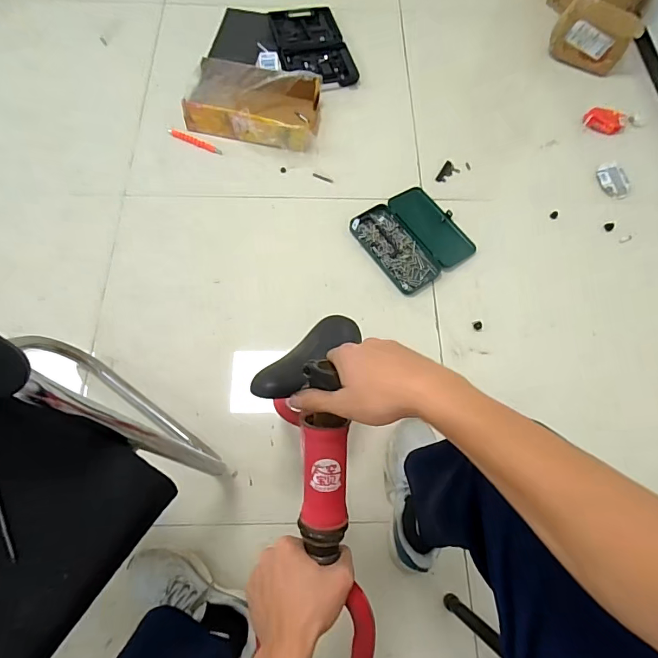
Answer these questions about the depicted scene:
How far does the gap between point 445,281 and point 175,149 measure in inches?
31.80

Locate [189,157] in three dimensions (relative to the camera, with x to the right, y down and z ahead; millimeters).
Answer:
(-381, -469, 1176)

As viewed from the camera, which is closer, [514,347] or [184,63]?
[514,347]

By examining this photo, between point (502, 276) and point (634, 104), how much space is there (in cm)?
78.2

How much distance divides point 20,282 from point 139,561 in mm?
684

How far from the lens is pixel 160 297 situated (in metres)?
1.022

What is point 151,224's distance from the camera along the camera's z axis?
1060mm

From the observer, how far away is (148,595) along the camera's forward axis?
76.9 centimetres

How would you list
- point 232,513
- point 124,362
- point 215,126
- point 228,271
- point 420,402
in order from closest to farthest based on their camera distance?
point 420,402
point 232,513
point 124,362
point 228,271
point 215,126

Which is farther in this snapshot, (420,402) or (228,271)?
(228,271)

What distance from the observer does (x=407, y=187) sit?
1.157m

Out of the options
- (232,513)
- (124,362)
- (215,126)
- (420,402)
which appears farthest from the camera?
(215,126)

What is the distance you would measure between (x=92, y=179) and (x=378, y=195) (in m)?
0.756

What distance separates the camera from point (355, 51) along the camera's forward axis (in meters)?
1.310

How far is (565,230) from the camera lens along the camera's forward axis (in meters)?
1.129

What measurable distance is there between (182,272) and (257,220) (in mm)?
232

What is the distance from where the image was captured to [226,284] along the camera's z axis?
41.42 inches

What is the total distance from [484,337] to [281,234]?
56.2cm

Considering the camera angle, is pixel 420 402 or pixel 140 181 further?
pixel 140 181

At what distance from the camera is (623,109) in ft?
4.294

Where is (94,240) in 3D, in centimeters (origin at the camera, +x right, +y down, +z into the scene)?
(-60.1, -22.7, 110.0)

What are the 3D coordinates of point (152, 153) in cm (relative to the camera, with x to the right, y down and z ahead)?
(-48.3, -48.0, 117.5)

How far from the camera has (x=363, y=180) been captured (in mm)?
1169
